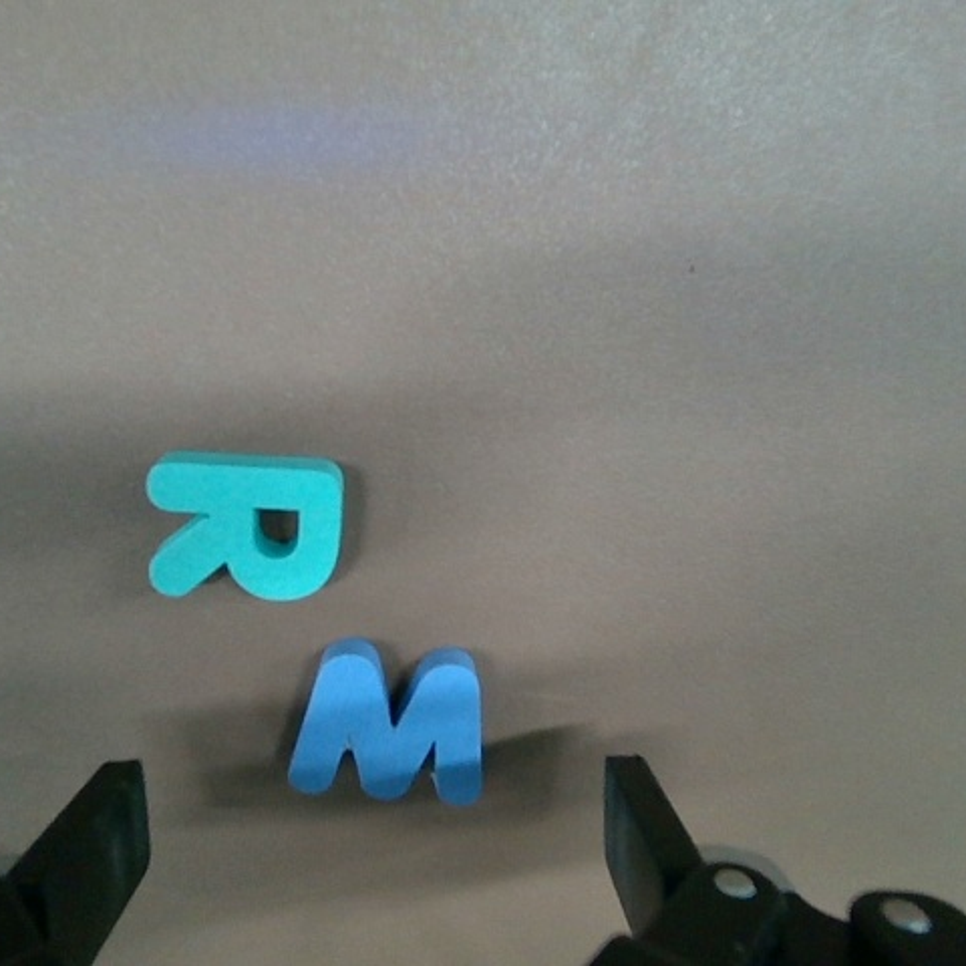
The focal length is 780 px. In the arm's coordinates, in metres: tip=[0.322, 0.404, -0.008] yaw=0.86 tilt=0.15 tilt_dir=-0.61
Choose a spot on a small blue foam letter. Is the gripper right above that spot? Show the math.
Small blue foam letter: pixel (439, 715)
Going straight down, the gripper lands at: (377, 769)
Offset right in the picture ≈ 0.013 m
Offset up in the picture ≈ 0.019 m
Picture right, in the arm's axes = (cos(yaw), sin(yaw)) = (cos(0.86), sin(0.86)) = (0.652, 0.758)
Picture up, in the arm's axes = (-sin(yaw), cos(yaw)) = (-0.758, 0.652)
Move = offset right * picture right + offset up * picture up = 0.013 * (0.652, 0.758) + 0.019 * (-0.758, 0.652) = (-0.006, 0.022) m
Goal = tip + move = (0.322, 0.404) + (-0.006, 0.022) = (0.316, 0.426) m
Length of the move = sqrt((-0.006)^2 + 0.022^2) = 0.023 m
Lined up (within 0.02 m)? 0.023 >= 0.02, so no
